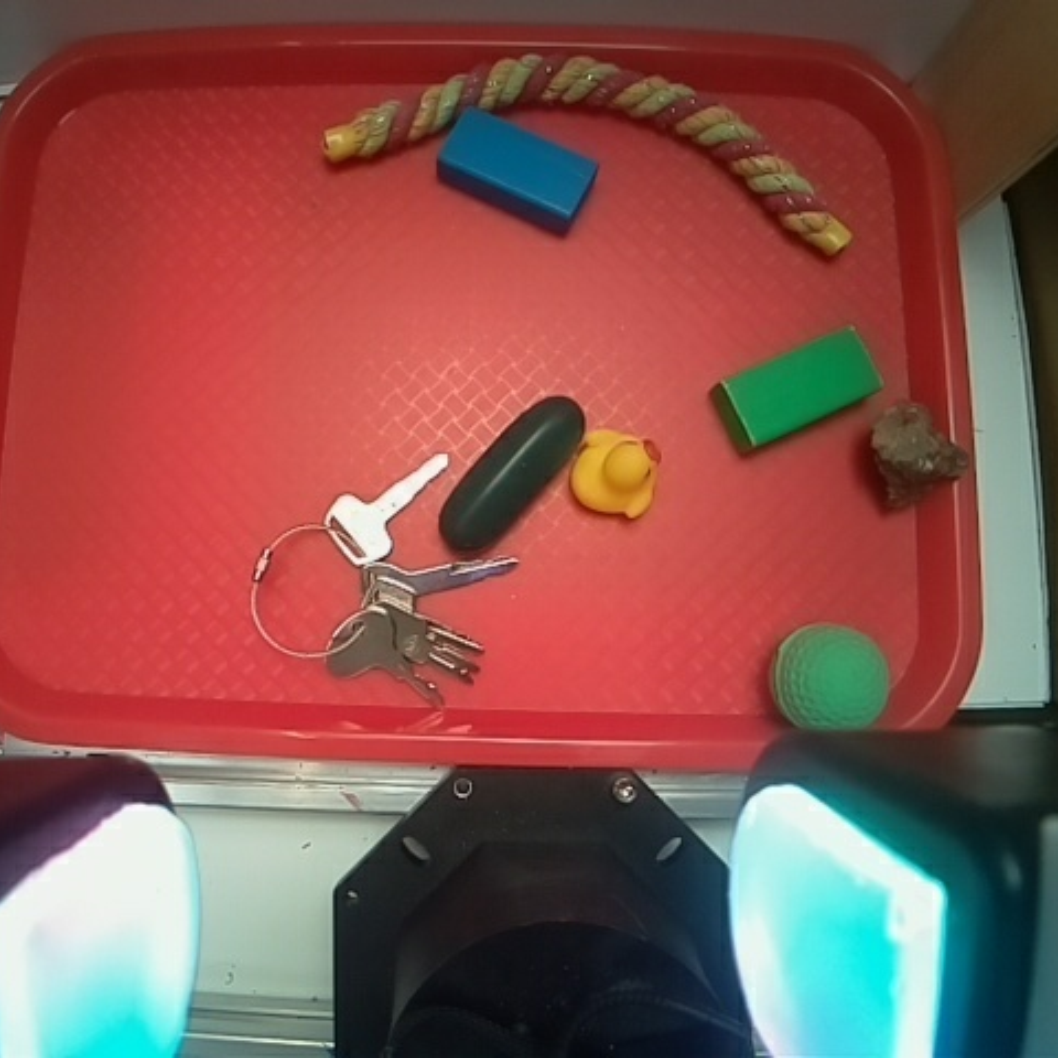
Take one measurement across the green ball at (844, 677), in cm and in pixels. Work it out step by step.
Actual size ≈ 4.1 cm
Edges: (772, 677), (889, 677)
Size in the image = 889 - 772 = 117 px
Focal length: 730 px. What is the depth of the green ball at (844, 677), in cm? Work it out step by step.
Distance from the camera = focal length * actual size / size in the image = 730 * 4.1 / 117 = 25.6 cm
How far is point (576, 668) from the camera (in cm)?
28.8
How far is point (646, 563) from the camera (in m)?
0.290
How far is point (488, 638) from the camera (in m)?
0.289
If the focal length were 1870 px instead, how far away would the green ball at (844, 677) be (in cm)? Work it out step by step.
Distance from the camera = focal length * actual size / size in the image = 1870 * 4.1 / 117 = 65.5 cm
